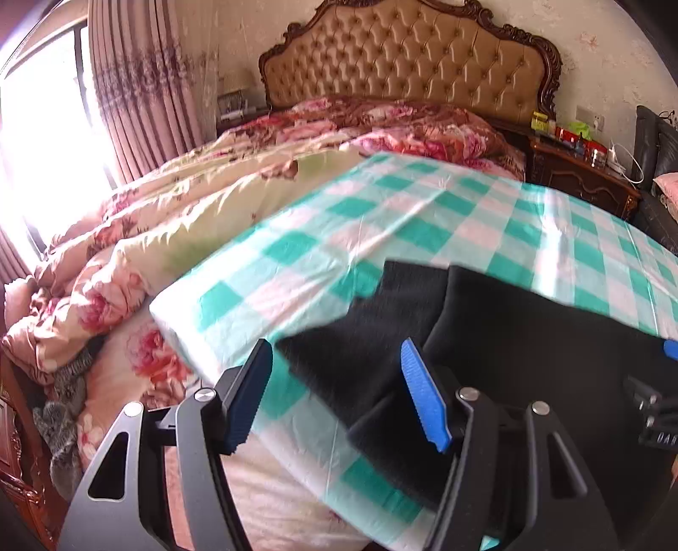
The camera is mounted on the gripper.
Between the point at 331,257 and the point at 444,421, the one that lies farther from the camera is the point at 331,257.
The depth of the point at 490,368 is 14 cm.
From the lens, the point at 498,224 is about 32 cm away.
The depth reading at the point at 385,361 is 15 cm.
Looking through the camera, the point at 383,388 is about 13 cm away.
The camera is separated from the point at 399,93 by 124 cm.
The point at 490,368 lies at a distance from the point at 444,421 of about 10 cm.
